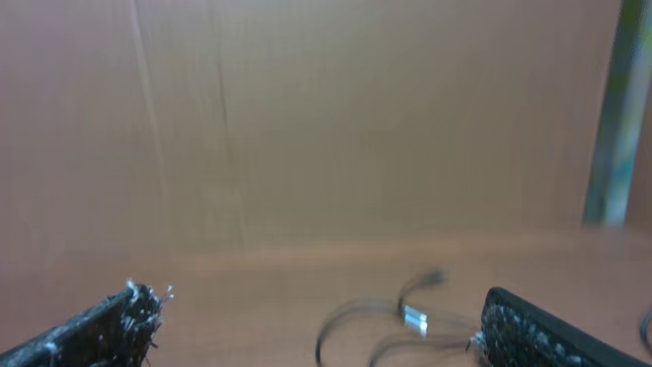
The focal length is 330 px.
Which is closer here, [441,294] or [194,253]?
[441,294]

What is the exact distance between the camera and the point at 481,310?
0.43m

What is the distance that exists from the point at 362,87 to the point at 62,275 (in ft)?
2.18

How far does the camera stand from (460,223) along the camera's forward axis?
65.5 cm

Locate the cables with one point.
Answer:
[409,316]

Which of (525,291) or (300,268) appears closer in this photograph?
(525,291)

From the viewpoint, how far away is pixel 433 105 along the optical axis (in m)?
0.60

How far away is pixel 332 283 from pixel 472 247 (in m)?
0.27

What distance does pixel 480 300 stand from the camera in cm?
45.3

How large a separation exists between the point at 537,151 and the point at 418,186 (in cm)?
23.1

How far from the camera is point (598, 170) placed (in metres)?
0.63

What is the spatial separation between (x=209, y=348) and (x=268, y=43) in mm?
482

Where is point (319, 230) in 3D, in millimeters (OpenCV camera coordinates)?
(-7, 97, 661)

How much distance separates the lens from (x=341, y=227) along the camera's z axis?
659 millimetres

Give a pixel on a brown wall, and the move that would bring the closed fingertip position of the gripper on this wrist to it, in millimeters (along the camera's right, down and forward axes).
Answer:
(305, 121), offset (-33, -146, 515)

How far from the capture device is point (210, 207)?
25.68 inches

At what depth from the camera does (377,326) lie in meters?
0.42

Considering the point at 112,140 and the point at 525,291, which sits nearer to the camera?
the point at 525,291

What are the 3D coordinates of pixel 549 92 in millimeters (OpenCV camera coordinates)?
(409, -162, 590)
